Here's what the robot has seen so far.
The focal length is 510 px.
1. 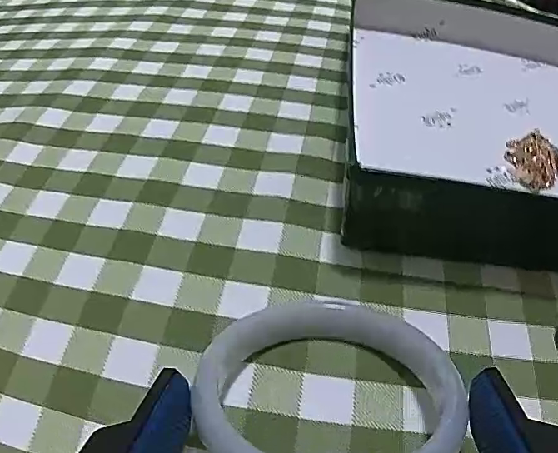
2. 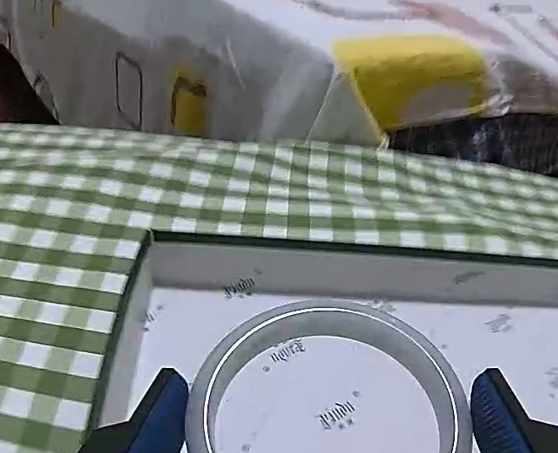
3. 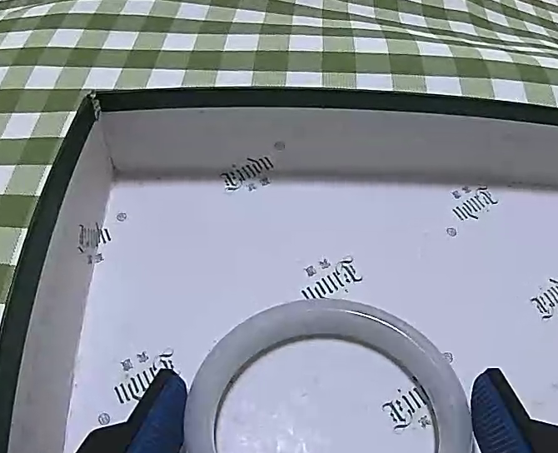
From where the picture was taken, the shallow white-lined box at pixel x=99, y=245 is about 154 mm away.
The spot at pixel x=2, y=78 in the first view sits 265 mm from the camera.
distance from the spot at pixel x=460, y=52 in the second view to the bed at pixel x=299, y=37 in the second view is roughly 187 mm
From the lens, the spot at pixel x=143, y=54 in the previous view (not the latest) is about 671 mm away.
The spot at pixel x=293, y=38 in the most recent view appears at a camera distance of 224 mm.
